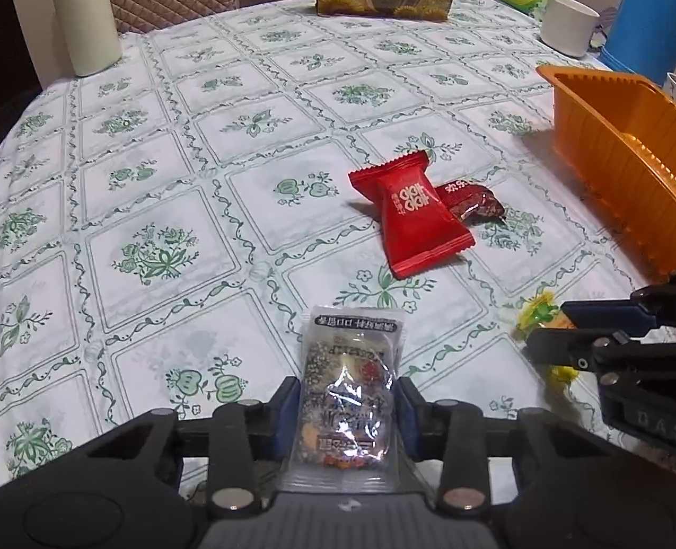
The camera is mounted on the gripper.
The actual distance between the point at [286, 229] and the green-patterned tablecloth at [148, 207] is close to 9 centimetres.
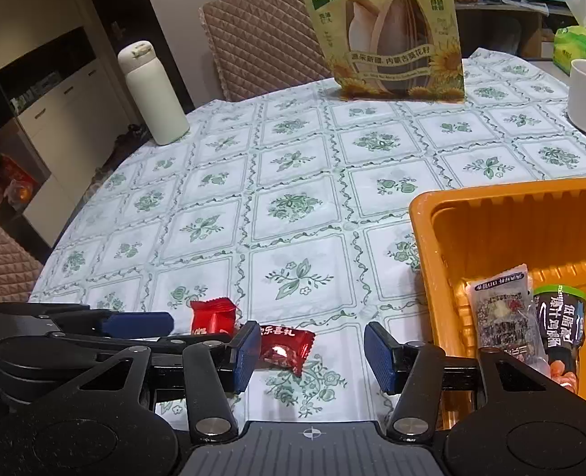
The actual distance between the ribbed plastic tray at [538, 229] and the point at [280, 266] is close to 20 centimetres.
